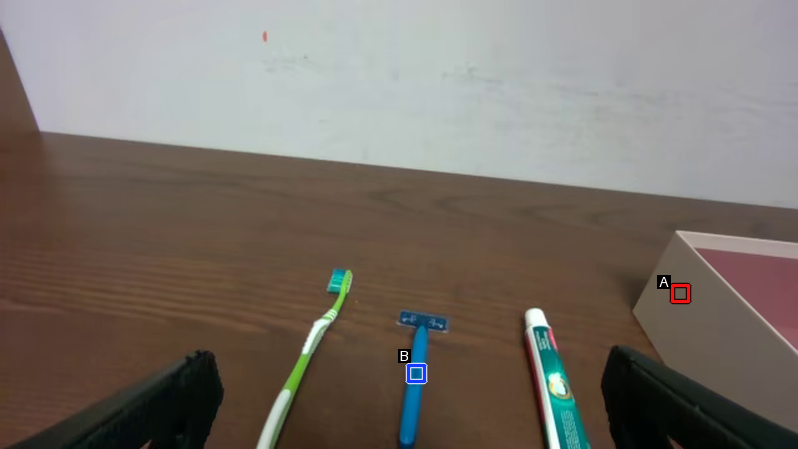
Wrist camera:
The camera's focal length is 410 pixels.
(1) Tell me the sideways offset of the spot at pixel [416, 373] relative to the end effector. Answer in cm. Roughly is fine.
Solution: 1cm to the right
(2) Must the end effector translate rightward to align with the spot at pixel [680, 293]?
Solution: Yes
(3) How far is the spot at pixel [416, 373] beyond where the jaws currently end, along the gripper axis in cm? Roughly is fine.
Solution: 13cm
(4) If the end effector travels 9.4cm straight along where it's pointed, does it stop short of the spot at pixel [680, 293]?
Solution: Yes
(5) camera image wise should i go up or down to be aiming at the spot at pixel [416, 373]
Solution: Down
